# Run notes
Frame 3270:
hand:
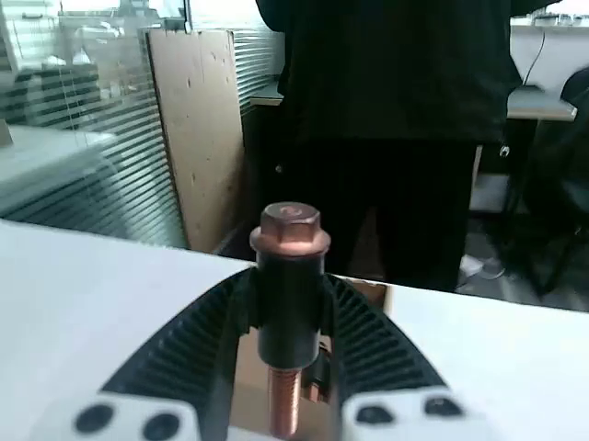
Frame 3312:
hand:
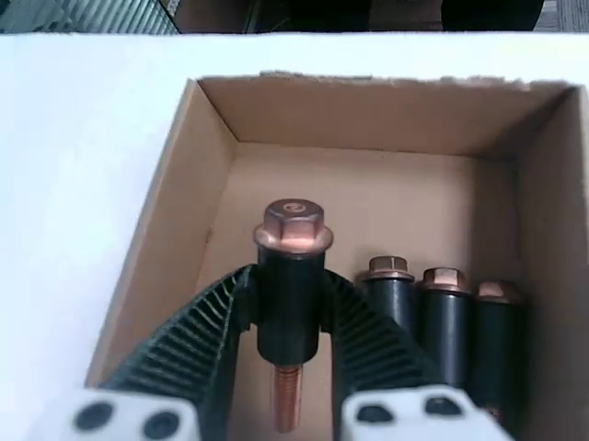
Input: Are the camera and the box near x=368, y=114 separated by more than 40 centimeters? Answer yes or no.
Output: No.
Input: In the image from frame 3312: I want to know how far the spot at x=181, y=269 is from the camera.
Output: From where the picture was taken, the spot at x=181, y=269 is about 18.9 centimeters away.
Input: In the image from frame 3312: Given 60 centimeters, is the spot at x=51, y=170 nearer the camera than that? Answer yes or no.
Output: Yes.
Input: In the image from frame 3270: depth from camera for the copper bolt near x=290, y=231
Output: The copper bolt near x=290, y=231 sits 12.0 centimeters from the camera.
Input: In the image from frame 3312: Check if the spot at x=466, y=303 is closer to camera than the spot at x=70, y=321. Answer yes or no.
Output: Yes.
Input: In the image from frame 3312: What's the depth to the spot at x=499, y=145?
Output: The spot at x=499, y=145 sits 18.8 centimeters from the camera.
